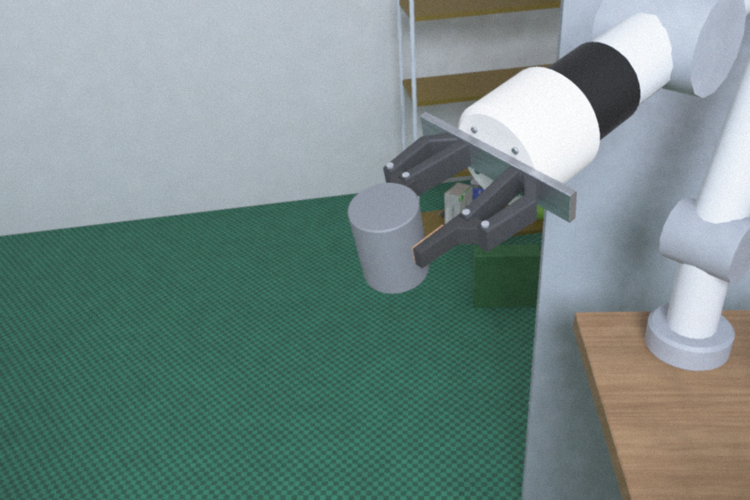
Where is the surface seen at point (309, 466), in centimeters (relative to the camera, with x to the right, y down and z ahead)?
(-16.6, 55.0, 178.9)

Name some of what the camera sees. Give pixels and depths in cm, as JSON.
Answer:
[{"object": "cylinder", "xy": [387, 236], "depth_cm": 38.4}]

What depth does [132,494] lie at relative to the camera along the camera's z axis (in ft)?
5.731

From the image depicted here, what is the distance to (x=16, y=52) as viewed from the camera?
2543 millimetres

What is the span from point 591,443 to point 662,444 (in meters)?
0.628

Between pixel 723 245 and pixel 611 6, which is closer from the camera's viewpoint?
pixel 611 6

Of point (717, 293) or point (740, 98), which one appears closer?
point (740, 98)

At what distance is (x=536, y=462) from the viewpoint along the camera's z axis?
1.360 m

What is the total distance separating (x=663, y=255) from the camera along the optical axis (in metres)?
0.794

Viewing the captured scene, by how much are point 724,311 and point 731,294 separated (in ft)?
0.836

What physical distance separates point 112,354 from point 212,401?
16.84 inches

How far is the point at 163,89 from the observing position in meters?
2.688

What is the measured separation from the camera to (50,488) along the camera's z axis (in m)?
1.778

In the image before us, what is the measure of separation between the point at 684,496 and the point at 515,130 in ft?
1.486

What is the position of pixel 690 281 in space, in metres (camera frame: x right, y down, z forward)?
(0.349, 0.035, 0.780)

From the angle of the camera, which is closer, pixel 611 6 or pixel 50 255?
pixel 611 6

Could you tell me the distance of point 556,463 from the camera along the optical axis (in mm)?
1359

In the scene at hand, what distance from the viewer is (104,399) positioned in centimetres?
204.2
